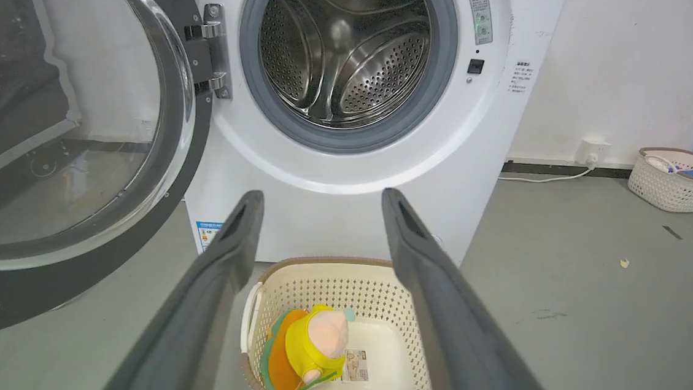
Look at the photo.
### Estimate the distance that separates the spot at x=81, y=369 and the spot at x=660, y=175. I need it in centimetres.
168.9

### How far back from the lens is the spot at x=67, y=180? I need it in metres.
0.308

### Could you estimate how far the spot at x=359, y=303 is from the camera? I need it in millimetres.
599

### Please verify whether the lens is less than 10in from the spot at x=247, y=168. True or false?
False

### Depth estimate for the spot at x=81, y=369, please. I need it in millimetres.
490

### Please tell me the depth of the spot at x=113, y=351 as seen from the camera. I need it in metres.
0.522

